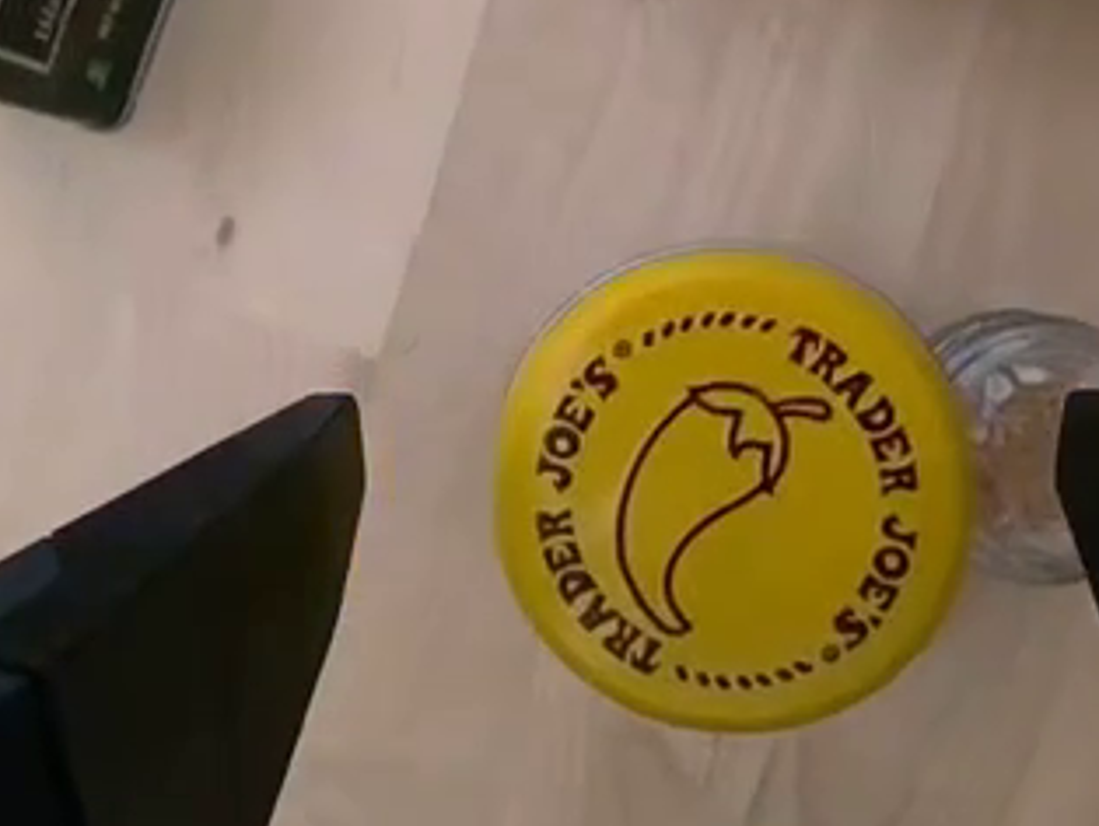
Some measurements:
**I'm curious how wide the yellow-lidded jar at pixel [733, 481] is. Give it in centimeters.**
4.6

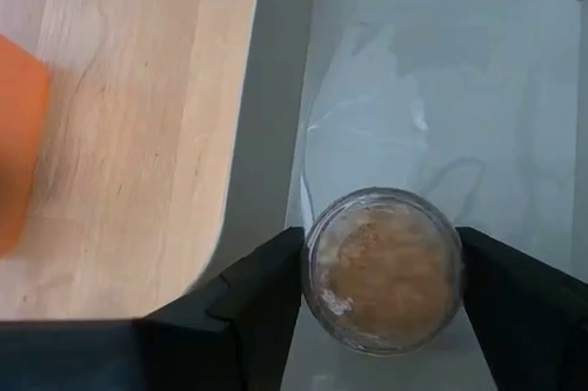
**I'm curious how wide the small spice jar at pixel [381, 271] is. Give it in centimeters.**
3.6

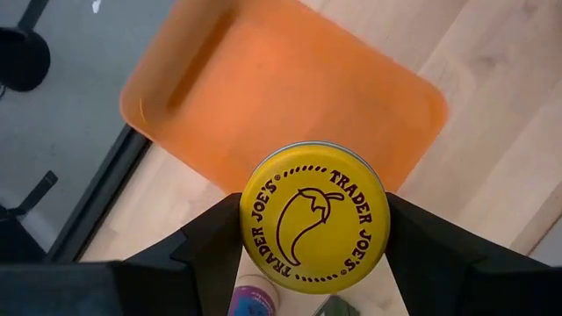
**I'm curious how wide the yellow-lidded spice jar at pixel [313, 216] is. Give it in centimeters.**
4.5

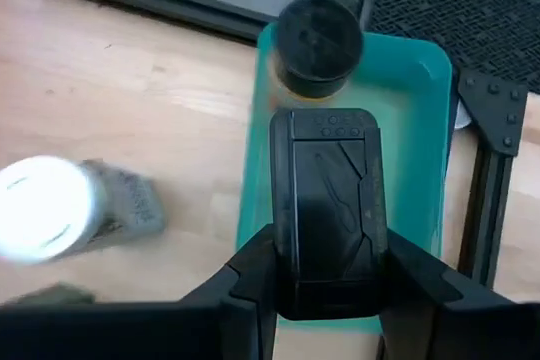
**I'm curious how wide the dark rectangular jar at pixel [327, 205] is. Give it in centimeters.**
3.0

